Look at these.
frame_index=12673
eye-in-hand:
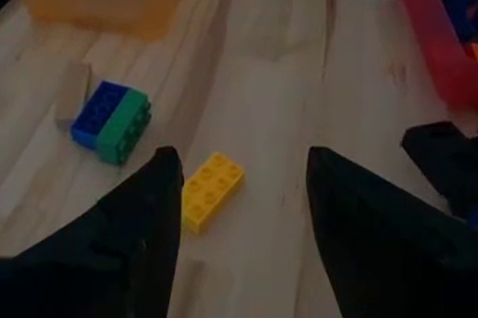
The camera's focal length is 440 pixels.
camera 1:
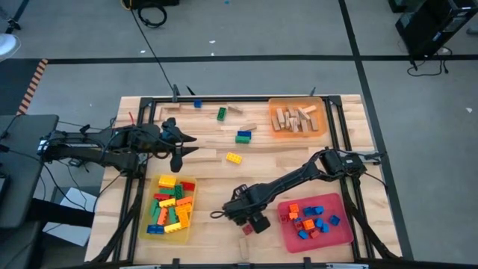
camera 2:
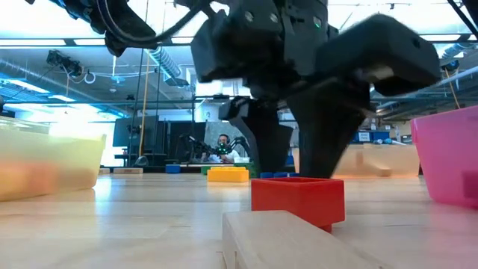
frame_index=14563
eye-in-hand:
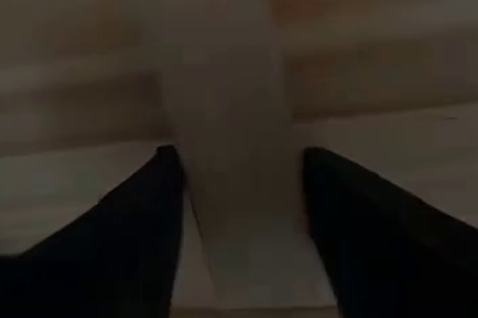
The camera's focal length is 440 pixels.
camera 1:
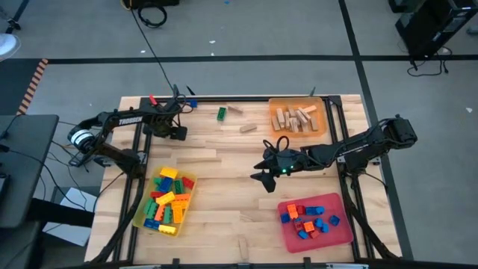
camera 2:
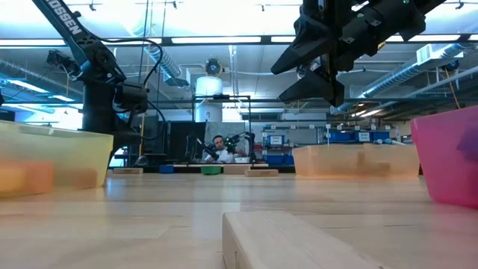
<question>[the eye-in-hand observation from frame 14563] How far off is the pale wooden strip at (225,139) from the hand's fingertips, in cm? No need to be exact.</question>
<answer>2 cm</answer>
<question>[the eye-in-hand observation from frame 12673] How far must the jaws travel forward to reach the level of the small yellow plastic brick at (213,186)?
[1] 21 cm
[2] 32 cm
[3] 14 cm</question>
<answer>1</answer>
